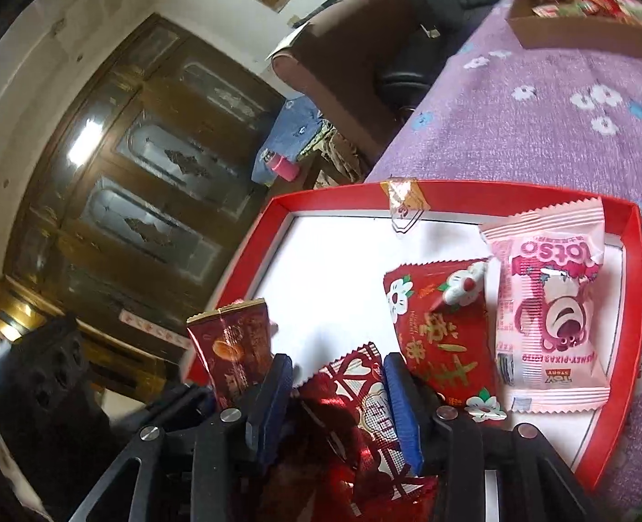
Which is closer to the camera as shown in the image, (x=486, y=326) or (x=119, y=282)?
(x=486, y=326)

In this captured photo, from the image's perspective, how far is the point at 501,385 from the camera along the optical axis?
7.9 cm

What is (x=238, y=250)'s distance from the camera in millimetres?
2956

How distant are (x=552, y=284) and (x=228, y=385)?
12.5cm

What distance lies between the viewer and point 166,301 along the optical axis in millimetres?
2680

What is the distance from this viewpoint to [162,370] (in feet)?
8.707

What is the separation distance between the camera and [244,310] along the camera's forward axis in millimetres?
111

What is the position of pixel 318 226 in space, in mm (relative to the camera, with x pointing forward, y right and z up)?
(215, -2, 27)

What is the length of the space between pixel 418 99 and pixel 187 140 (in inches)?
92.37

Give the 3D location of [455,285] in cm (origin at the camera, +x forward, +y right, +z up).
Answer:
(8.5, 4.4, -0.7)

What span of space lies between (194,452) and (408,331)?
8.2cm

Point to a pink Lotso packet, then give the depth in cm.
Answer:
(552,312), 6.6 cm

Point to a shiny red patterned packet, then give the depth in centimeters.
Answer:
(365,413), 9.3 centimeters

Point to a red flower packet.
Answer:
[443,326]

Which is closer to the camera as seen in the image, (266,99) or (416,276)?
(416,276)

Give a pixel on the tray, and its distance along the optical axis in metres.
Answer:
(329, 194), 0.198 metres

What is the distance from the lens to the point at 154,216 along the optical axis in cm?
243.9

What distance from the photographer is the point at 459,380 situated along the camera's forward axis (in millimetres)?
81

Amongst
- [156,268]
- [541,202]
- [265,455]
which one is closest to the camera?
[265,455]

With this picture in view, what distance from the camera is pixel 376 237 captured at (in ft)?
0.548

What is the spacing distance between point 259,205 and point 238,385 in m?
3.018
